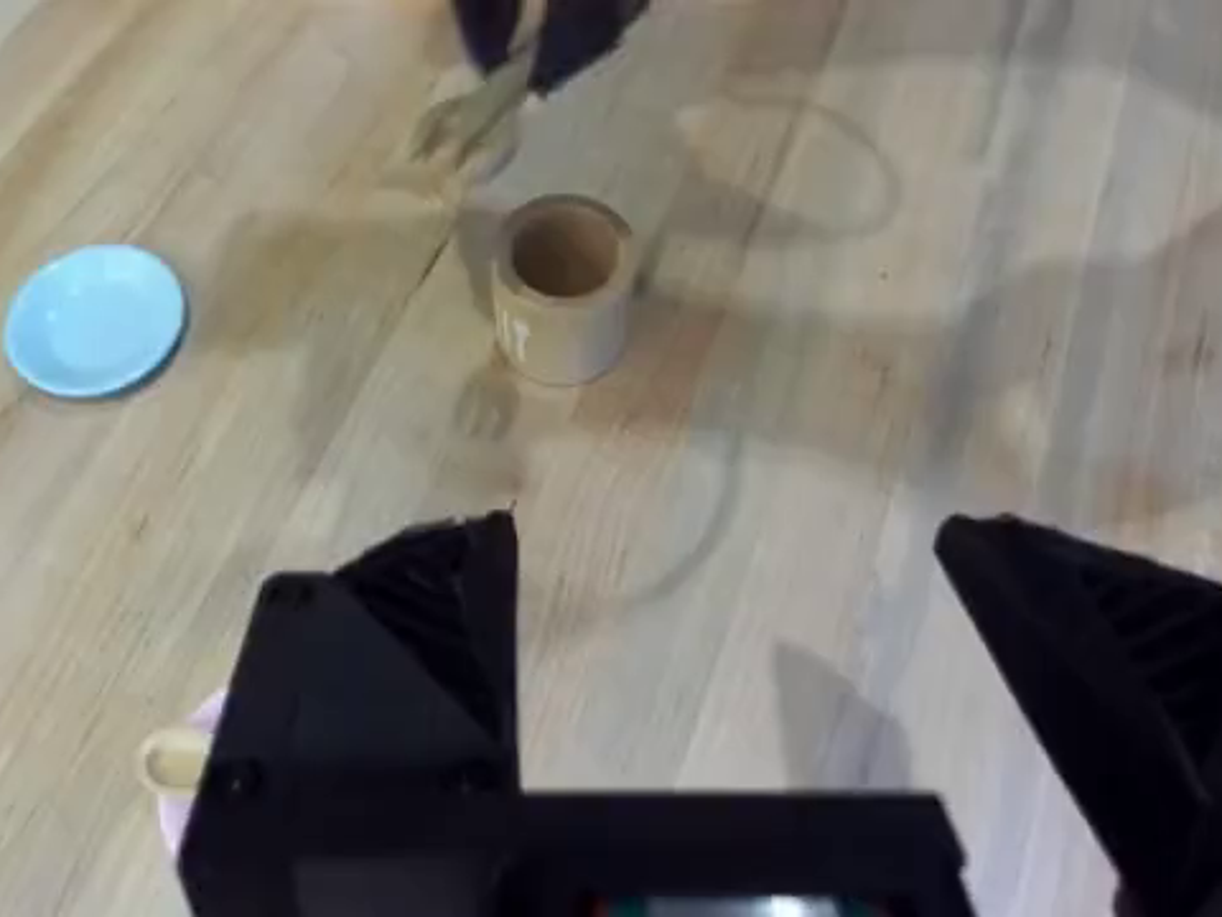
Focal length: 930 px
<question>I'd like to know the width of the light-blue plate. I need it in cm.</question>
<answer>Roughly 8.0cm.</answer>
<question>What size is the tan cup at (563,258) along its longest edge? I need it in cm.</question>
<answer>Around 7.6cm long.</answer>
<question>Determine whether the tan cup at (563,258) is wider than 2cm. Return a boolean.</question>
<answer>True</answer>
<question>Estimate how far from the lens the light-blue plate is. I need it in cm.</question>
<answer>I'd estimate 42.4cm.</answer>
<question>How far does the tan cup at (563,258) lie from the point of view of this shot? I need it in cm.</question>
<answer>About 39.0cm from the camera.</answer>
